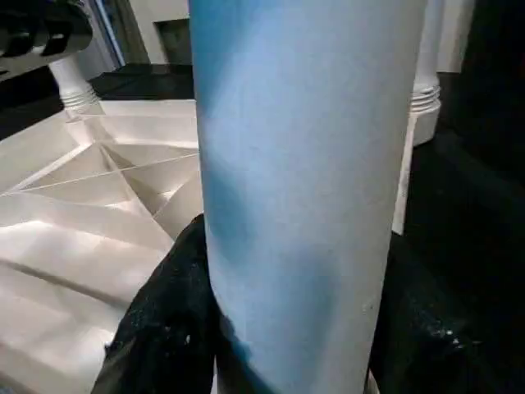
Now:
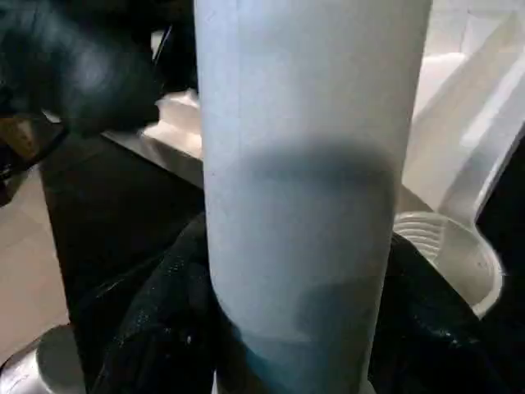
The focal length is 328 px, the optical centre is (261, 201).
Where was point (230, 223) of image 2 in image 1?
moved
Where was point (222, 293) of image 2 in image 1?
moved
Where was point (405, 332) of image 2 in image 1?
on the gripper
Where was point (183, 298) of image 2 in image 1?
on the gripper
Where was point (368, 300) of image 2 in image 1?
on the gripper
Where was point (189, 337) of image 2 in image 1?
on the gripper
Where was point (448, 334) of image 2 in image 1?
on the gripper
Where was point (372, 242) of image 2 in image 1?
on the gripper
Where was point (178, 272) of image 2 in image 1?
on the gripper
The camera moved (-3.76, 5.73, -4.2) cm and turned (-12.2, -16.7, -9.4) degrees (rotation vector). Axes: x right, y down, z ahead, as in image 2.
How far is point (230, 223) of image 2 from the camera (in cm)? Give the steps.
In image 1: it moved, so can't triangulate
Estimated depth: about 6.3 cm
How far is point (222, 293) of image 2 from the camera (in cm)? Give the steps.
In image 1: it moved, so can't triangulate
Estimated depth: about 7.0 cm
